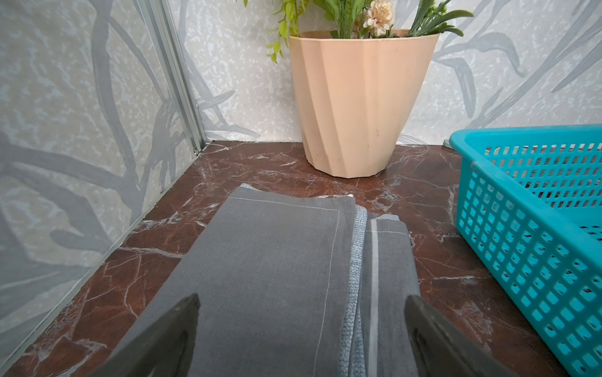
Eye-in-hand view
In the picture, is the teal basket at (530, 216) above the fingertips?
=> yes
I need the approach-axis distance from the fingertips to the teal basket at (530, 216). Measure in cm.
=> 5.5 centimeters
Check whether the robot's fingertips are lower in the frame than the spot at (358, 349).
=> no
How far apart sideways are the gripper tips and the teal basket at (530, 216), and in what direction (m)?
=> right by 0.155 meters
